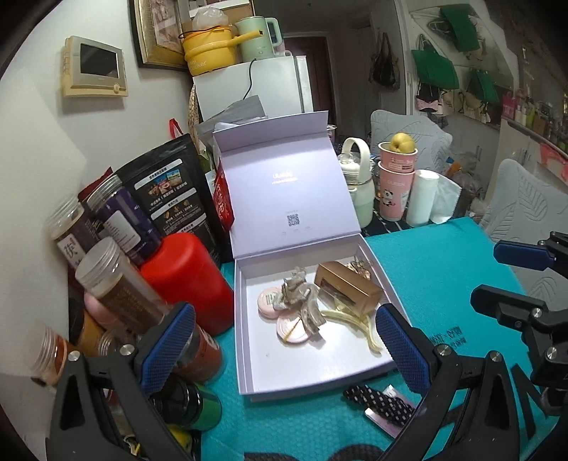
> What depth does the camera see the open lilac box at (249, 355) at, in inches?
10.9 inches
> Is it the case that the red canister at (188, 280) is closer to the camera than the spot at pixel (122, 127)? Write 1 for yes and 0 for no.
1
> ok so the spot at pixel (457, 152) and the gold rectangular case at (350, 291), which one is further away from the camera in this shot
The spot at pixel (457, 152)
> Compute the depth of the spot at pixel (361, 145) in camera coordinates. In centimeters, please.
35.8 centimeters
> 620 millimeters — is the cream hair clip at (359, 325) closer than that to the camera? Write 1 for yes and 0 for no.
1
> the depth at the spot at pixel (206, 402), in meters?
0.200 meters
